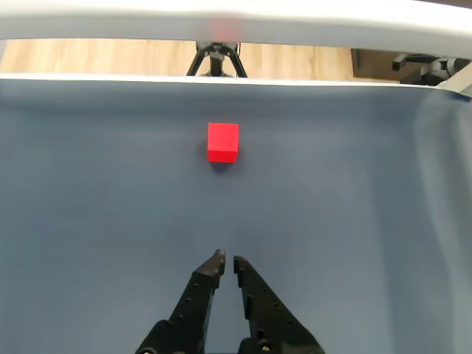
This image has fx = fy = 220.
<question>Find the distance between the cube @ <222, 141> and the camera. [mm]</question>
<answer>about 221mm</answer>
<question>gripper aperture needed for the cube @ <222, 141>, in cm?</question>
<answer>about 3.1cm</answer>
